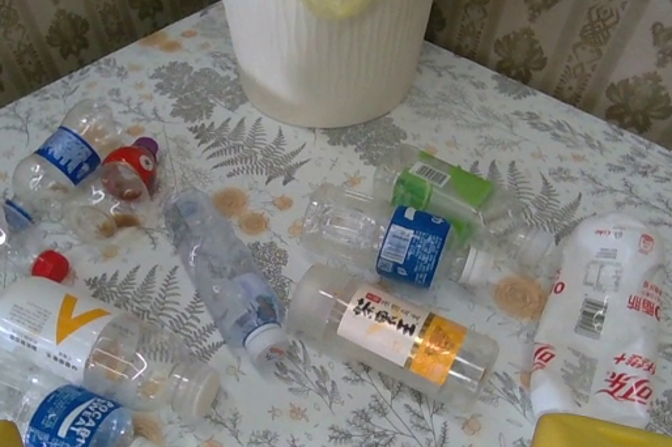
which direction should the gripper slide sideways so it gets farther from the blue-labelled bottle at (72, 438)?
right
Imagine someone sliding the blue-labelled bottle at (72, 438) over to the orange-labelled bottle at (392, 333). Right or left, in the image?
right
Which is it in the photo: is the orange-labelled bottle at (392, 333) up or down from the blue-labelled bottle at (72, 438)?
up
